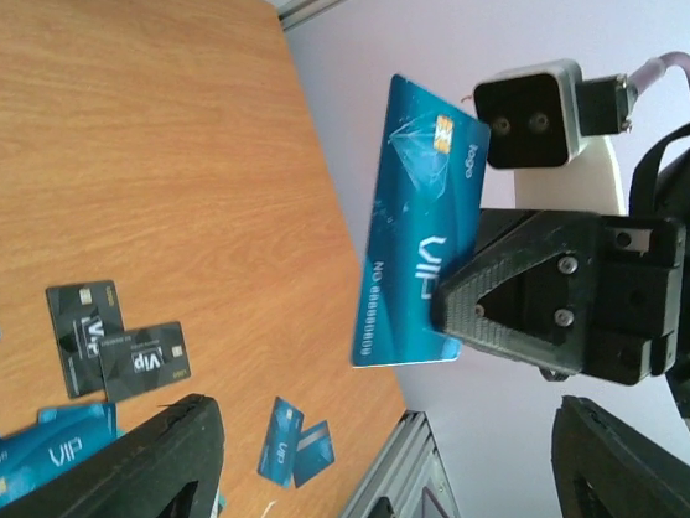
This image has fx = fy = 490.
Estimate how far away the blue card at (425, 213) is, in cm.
15.4
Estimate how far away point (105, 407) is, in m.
0.371
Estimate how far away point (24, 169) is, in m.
0.363
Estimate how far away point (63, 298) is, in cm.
36.6
